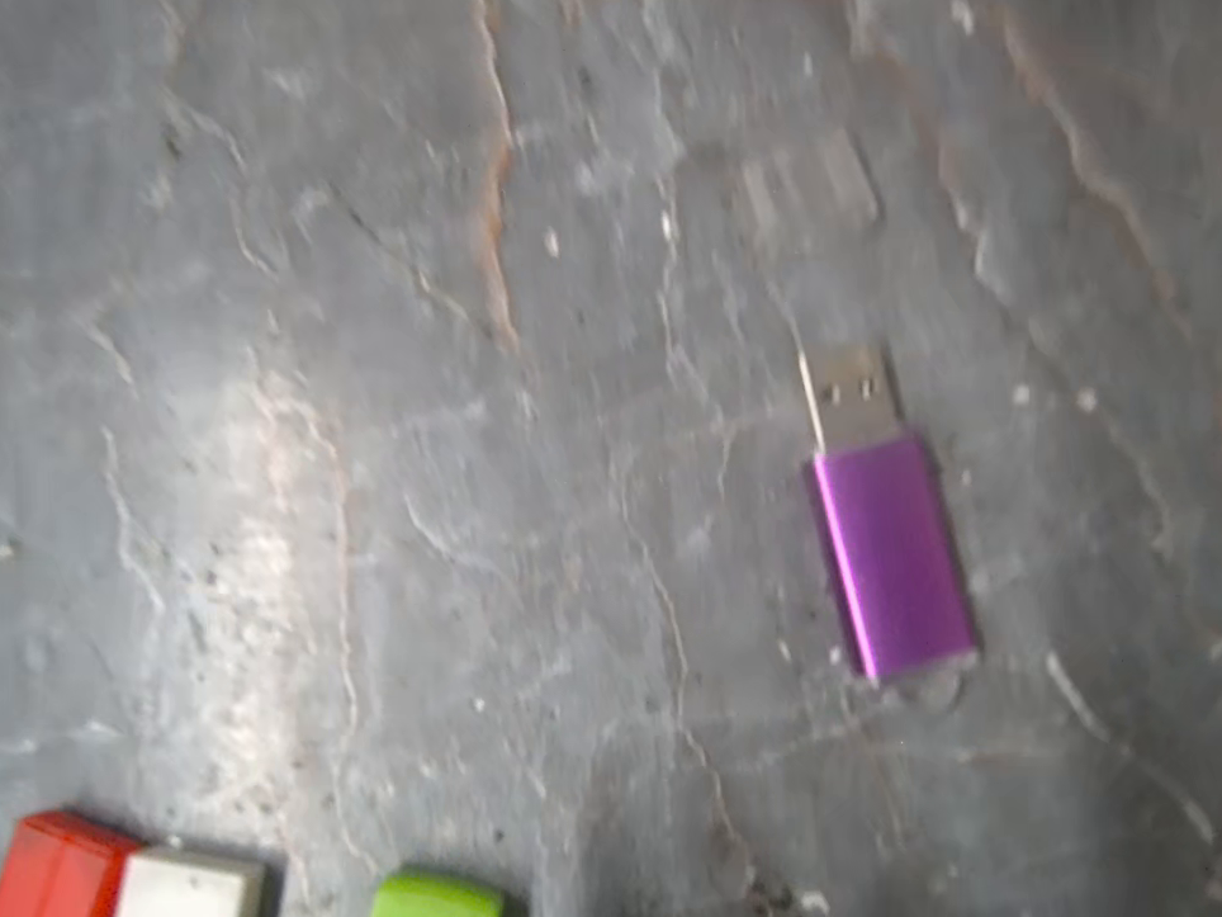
Tell me the distance from the viewpoint to the purple usb drive. Give it in inches.
It's about 5 in away.

How long is the purple usb drive from one end to the other? Give it in inches.
It's 2 in long.

